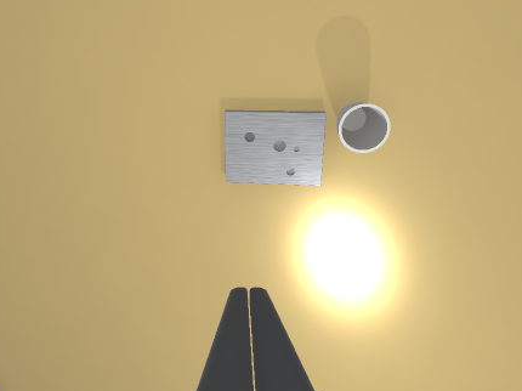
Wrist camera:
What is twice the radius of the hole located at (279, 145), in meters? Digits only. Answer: 0.014
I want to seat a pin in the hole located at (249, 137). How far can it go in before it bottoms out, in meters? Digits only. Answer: 0.010
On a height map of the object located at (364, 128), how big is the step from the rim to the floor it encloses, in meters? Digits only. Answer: 0.059
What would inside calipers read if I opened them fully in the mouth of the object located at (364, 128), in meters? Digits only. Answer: 0.043
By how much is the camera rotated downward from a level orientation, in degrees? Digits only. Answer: 67
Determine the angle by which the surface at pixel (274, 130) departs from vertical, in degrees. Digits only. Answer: 90
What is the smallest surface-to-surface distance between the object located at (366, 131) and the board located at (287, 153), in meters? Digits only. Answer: 0.012
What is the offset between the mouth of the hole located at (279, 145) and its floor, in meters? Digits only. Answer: 0.007
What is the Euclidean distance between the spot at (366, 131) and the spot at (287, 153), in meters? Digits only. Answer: 0.090
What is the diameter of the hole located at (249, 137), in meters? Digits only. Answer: 0.012
